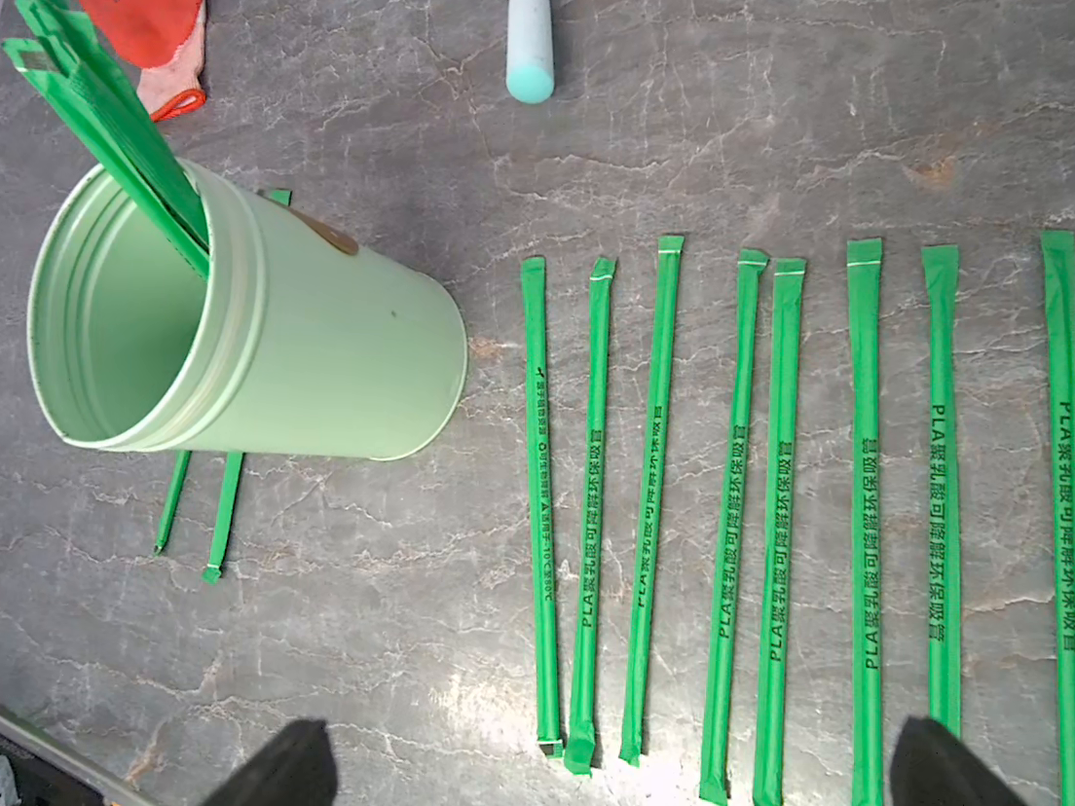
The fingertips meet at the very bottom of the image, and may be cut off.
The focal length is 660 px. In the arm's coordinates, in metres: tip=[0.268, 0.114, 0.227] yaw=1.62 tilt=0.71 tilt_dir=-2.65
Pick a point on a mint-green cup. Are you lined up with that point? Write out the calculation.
Mint-green cup: pixel (299, 351)
Spot straight below the gripper: (772, 594)
Gap right in the image ≈ -0.169 m
Gap up in the image ≈ 0.090 m
Image right, in the arm's axes = (cos(yaw), sin(yaw)) = (cos(1.62), sin(1.62)) = (-0.049, 0.999)
Image up, in the arm's axes = (-sin(yaw), cos(yaw)) = (-0.999, -0.049)
Move = gap right · image right + gap up · image up = -0.169 · (-0.049, 0.999) + 0.090 · (-0.999, -0.049) = (-0.082, -0.173) m
New position = tip + move = (0.268, 0.114) + (-0.082, -0.173) = (0.186, -0.059) m
Length of the move = √((-0.082)² + (-0.173)²) = 0.191 m
Lined up (within 0.02 m)? 0.191 ≥ 0.02, so no
